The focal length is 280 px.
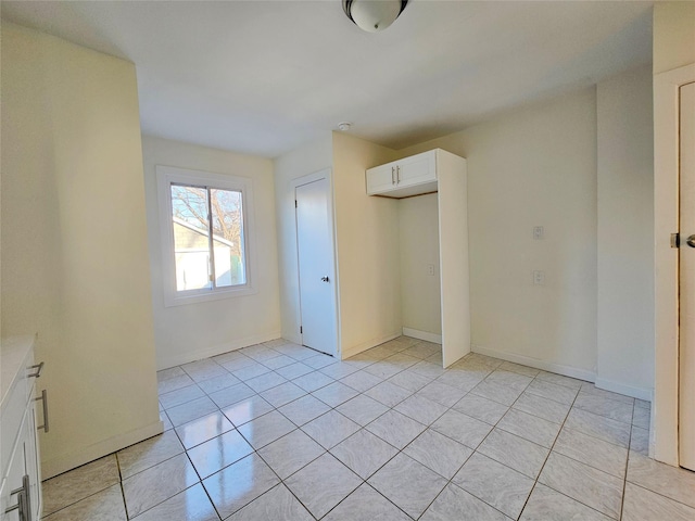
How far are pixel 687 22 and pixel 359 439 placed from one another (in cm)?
293

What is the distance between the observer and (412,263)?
12.2 ft

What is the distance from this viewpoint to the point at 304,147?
3.38 m

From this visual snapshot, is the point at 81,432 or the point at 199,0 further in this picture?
the point at 81,432

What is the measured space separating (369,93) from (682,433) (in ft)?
9.51

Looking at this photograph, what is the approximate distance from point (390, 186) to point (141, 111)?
2.39 metres

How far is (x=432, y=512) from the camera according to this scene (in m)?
1.33

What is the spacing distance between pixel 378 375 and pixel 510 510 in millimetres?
1490

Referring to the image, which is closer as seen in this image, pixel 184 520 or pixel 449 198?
pixel 184 520

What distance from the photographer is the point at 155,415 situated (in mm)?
1941

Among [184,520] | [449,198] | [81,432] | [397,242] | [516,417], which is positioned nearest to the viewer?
[184,520]

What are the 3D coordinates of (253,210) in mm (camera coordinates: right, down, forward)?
(-1226, -659, 3707)

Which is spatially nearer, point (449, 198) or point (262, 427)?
point (262, 427)

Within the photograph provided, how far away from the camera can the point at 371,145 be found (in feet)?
11.3

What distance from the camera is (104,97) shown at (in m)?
1.76

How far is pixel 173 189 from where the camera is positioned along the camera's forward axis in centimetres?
316

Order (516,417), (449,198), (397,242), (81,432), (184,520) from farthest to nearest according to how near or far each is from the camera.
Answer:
(397,242) > (449,198) > (516,417) > (81,432) > (184,520)

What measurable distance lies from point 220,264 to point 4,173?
2115mm

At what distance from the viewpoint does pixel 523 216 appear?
107 inches

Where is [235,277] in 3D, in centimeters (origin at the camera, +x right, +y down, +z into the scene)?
(-144, 22, 364)

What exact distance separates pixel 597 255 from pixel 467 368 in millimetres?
1475

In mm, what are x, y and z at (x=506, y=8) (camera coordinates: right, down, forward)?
(837, -1328, 1493)

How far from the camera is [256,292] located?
3.78 meters
